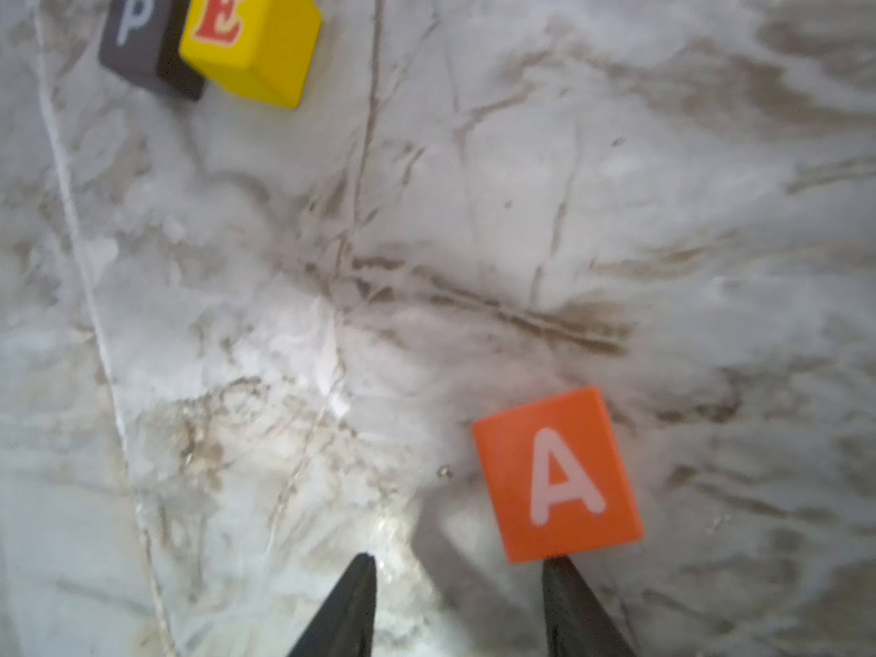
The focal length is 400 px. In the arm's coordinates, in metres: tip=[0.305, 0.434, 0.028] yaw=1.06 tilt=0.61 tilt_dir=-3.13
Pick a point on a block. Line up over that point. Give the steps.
Block: at (557, 475)
Where the gripper would land: (474, 557)
Offset right in the picture ≈ 0.023 m
Offset up in the picture ≈ 0.025 m
Picture right, in the arm's axes = (cos(yaw), sin(yaw)) = (cos(1.06), sin(1.06)) = (0.489, 0.872)
Picture up, in the arm's axes = (-sin(yaw), cos(yaw)) = (-0.872, 0.489)
Move = offset right * picture right + offset up * picture up = 0.023 * (0.489, 0.872) + 0.025 * (-0.872, 0.489) = (-0.011, 0.032) m
New position = tip + move = (0.305, 0.434) + (-0.011, 0.032) = (0.294, 0.466) m
Length of the move = sqrt((-0.011)^2 + 0.032^2) = 0.034 m
Lined up before the move (within 0.02 m)? 0.034 >= 0.02, so no
